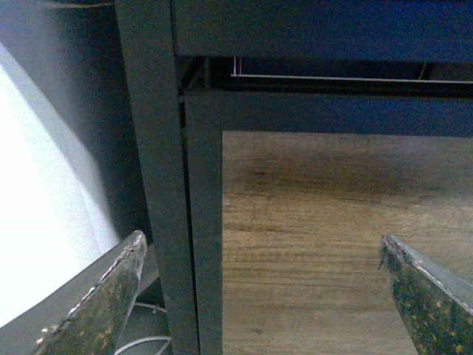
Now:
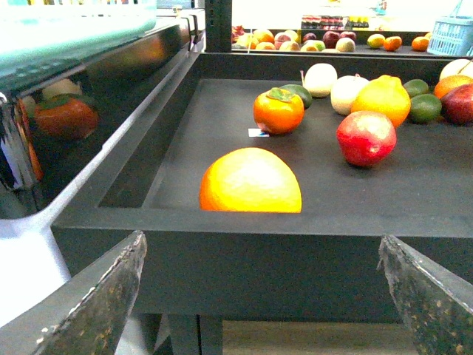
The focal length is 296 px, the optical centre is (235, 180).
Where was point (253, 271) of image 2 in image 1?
moved
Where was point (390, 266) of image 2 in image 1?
on the gripper
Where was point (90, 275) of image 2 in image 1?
on the gripper
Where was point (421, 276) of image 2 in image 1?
on the gripper
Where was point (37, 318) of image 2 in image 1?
on the gripper
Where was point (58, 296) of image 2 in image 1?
on the gripper
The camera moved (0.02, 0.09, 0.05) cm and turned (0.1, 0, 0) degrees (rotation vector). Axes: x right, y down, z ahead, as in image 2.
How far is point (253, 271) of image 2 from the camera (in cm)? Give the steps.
In image 1: it moved, so can't triangulate
Depth ≈ 19.5 cm
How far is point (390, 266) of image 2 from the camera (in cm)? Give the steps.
In image 1: it moves with the camera, so can't triangulate
Depth ≈ 9.4 cm
